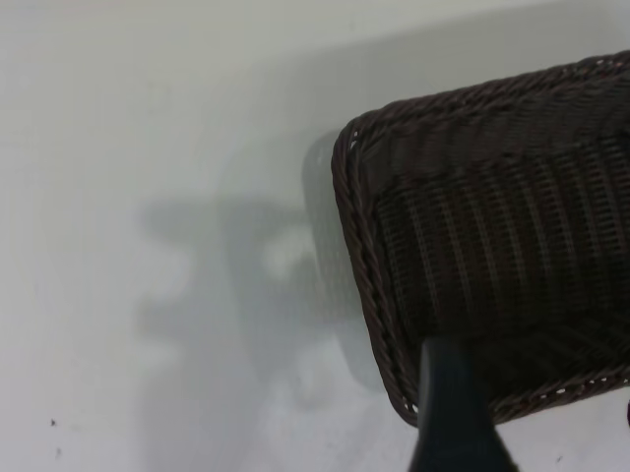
(1) how far apart the basket at (493, 225) and the point at (90, 311)
[A] 6.3 cm [B] 13.7 cm [C] 29.9 cm [D] 65.0 cm
Solution: [C] 29.9 cm
(2) Say the depth of the basket at (493, 225).
[A] 130.3 cm [B] 76.5 cm [C] 44.9 cm
Solution: [C] 44.9 cm
(3) Let me know the depth of the point at (35, 372).
[A] 42.6 cm [B] 10.8 cm [C] 21.5 cm [D] 5.4 cm
Solution: [A] 42.6 cm
(4) How far into the scene is the point at (513, 104), counting from the camera?
[A] 19.4 cm [B] 110.6 cm [C] 34.6 cm [D] 61.9 cm
Solution: [C] 34.6 cm
